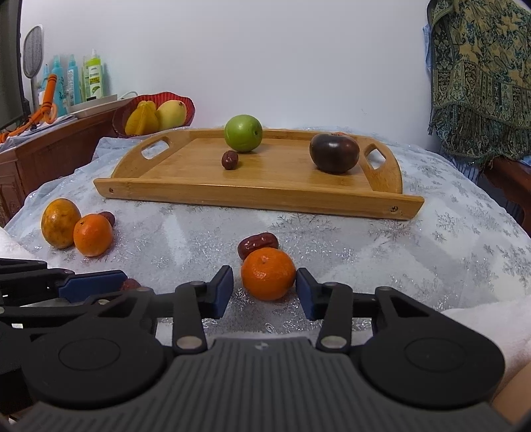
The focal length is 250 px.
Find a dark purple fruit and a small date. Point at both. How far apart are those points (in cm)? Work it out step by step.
Dark purple fruit: pixel (335, 153), depth: about 28.4 cm
Small date: pixel (229, 159), depth: about 31.2 cm
Difference across the image: about 13.0 cm
Depth difference = 31.2 - 28.4 = 2.8 cm
Total distance = sqrt(difference across the image^2 + depth difference^2) = sqrt(13.0^2 + 2.8^2) = 13.3 cm
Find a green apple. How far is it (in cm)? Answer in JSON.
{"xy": [242, 133], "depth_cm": 34.9}
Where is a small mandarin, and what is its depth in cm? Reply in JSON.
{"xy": [268, 273], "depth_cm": 13.4}
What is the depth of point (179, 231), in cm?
22.7
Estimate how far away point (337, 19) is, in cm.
53.8
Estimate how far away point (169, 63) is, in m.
0.679
